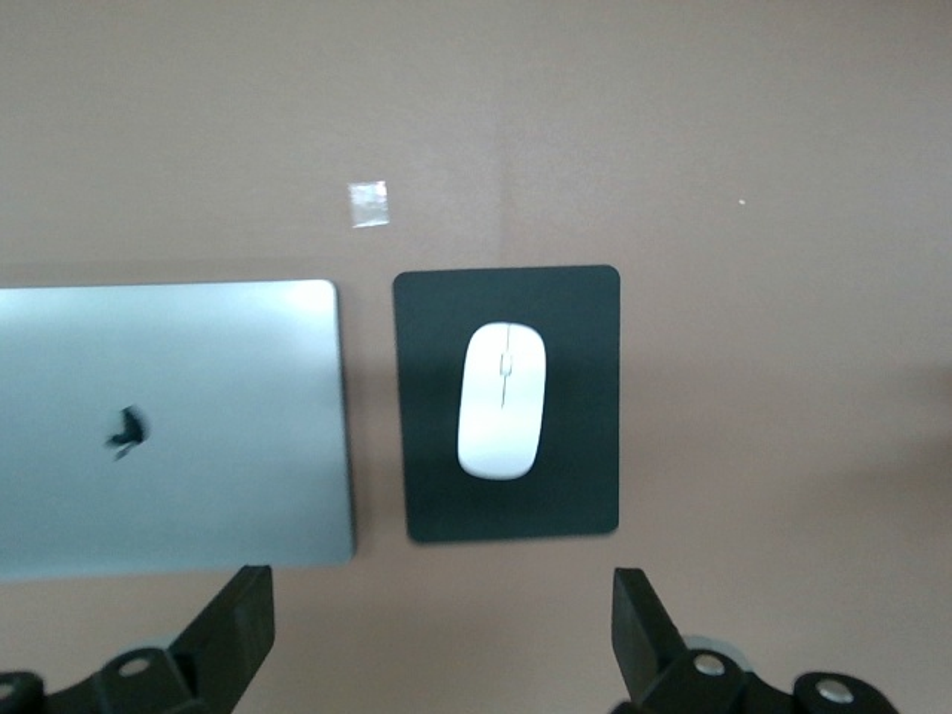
the mouse @ (x=503, y=368) length estimate (meters)	0.119
the mouse @ (x=503, y=368) grasp width (meters)	0.062
the mouse @ (x=503, y=368) depth value (meters)	0.424
the silver laptop @ (x=173, y=438) depth (meters)	0.411
